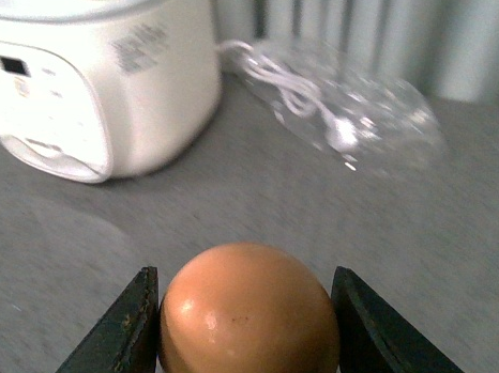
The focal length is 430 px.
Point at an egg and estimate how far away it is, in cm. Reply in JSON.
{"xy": [250, 340], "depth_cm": 8.2}
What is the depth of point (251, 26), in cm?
52.3
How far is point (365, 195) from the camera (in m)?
0.393
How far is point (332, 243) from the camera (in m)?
0.354
